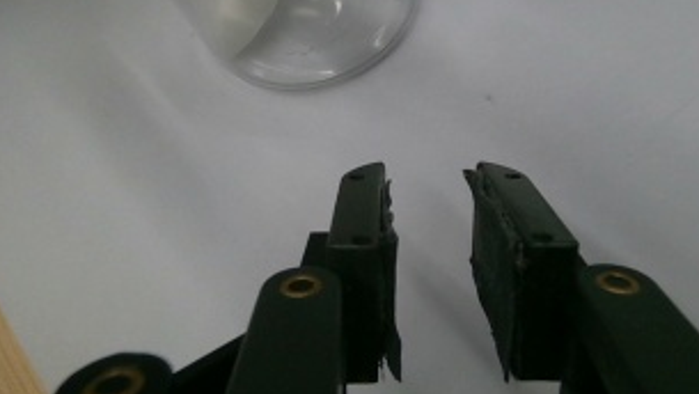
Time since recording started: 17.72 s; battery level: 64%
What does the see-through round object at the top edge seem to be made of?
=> Clear plastic or glass
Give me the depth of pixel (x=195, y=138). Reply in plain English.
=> The camera is 0.170 m from pixel (x=195, y=138).
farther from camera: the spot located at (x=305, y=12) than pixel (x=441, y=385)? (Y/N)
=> Y
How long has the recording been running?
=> The recording has been running for 17.72 seconds.
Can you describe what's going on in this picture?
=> A two-fingered gripper reaches in from the bottom of the view, with its jaws open over a plain, pale surface. A clear, rounded object is partly visible at the top, and a bit of light wood-coloured material shows in the lower left corner.
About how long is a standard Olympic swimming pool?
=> 50 metres
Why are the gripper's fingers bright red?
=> The gripper's fingers aren't red; they are black.
